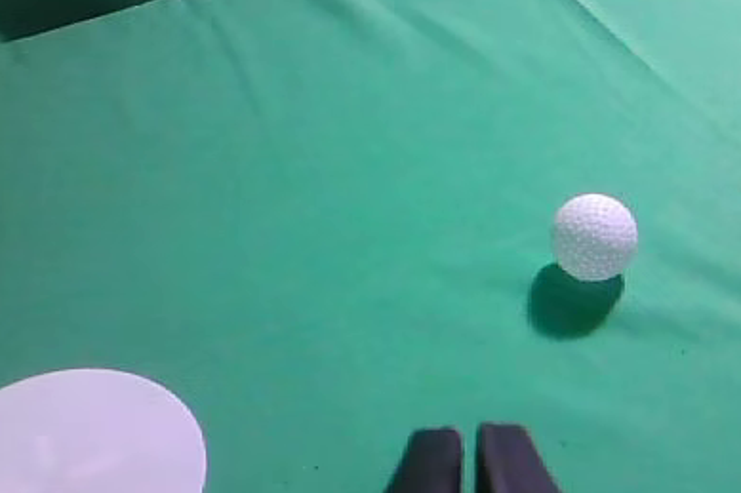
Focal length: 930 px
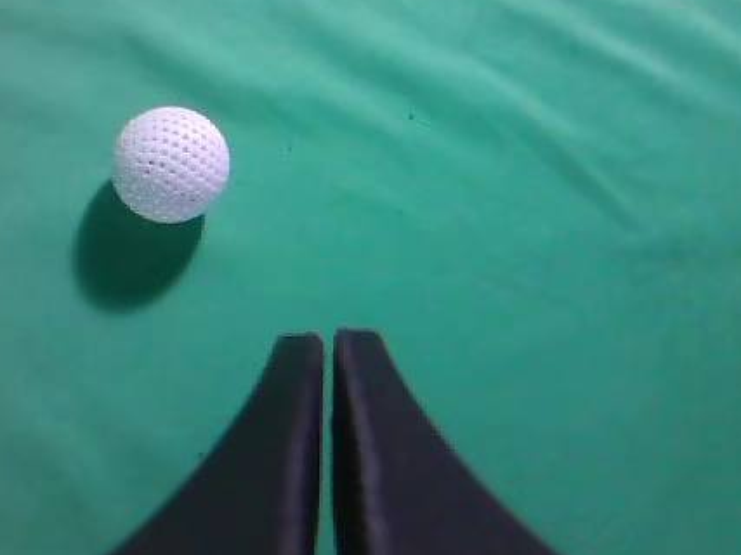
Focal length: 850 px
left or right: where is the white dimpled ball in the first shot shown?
right
